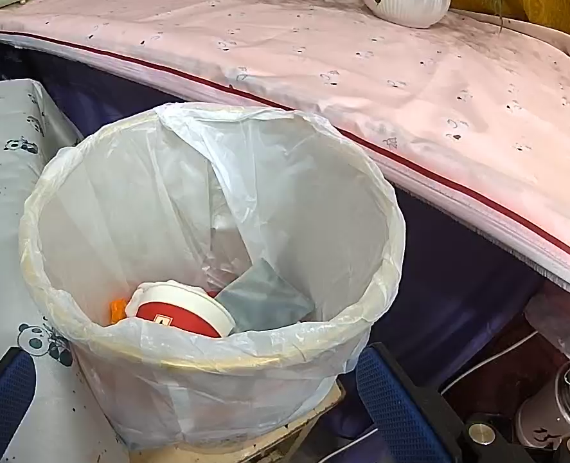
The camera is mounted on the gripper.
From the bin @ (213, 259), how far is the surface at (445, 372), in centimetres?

37.7 centimetres

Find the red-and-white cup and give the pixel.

(184, 313)

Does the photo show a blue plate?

nope

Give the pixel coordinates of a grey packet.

(265, 300)

